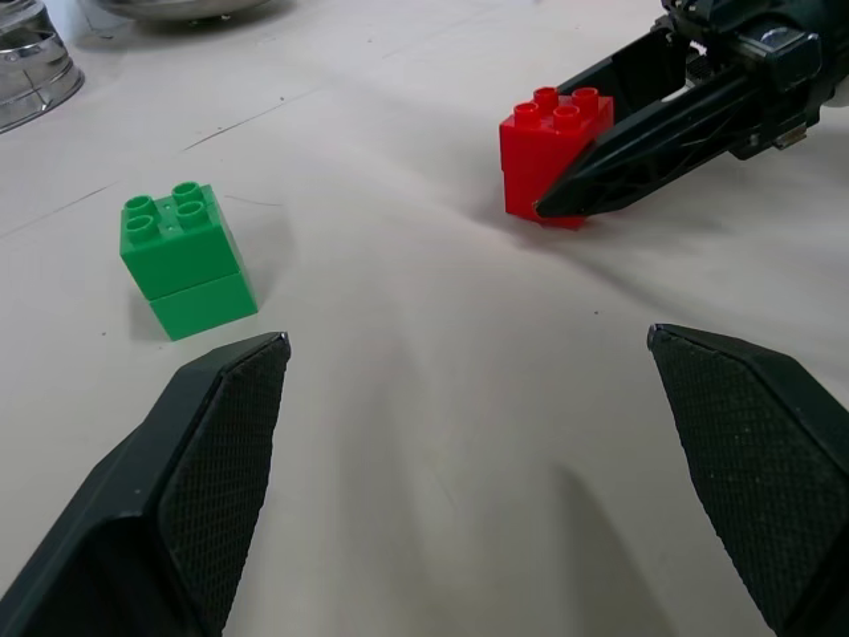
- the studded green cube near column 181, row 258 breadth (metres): 0.032
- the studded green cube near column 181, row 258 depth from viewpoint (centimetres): 16.3
